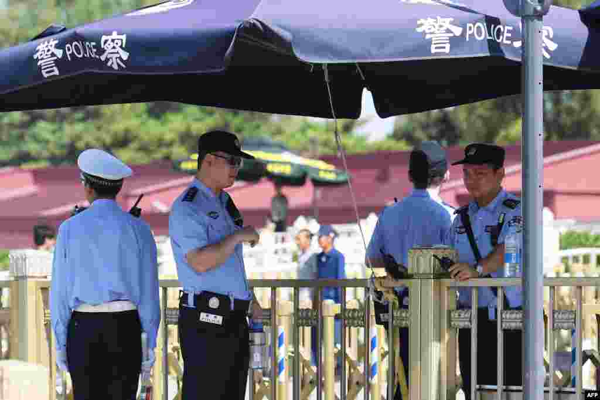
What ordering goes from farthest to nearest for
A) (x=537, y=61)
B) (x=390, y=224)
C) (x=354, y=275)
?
1. (x=354, y=275)
2. (x=390, y=224)
3. (x=537, y=61)

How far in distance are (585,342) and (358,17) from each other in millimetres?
18552

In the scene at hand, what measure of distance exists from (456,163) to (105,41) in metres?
2.52

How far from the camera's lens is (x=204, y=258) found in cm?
1232

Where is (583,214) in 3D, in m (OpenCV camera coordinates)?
(9.16, 0.46, 77.19)

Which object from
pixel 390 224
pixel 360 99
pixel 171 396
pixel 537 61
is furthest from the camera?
pixel 171 396

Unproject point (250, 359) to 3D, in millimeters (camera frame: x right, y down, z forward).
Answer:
(-277, 890, 13383)

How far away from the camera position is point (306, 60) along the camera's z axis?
33.7 feet

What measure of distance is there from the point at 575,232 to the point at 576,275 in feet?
76.0

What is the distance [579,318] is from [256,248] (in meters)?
27.5

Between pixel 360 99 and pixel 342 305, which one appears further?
pixel 360 99

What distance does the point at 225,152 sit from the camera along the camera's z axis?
12.8m

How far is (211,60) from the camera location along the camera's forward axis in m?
10.6

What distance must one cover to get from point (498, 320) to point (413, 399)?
2.74 ft

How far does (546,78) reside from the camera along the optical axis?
14.4 m

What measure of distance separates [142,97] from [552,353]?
480cm

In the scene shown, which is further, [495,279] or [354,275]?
[354,275]

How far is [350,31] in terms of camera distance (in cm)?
1060

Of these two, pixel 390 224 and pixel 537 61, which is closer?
pixel 537 61

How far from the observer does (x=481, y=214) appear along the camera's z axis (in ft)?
43.6

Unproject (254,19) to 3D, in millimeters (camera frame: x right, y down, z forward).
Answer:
(-199, -791, 10508)

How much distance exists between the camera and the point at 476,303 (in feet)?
39.3

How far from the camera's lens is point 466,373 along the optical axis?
1318 centimetres
